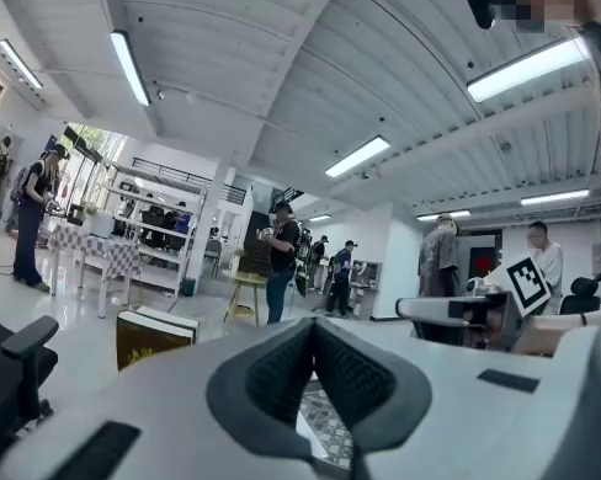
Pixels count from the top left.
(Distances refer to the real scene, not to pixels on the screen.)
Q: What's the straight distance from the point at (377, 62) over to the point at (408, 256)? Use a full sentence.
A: The real-world distance between the point at (377, 62) and the point at (408, 256) is approximately 4.11 m.
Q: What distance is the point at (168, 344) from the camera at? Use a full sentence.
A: The z-distance from the camera to the point at (168, 344) is 0.28 m.
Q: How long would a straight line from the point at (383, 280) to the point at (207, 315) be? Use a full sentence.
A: Taking depth into account, the point at (383, 280) and the point at (207, 315) are 3.46 m apart.
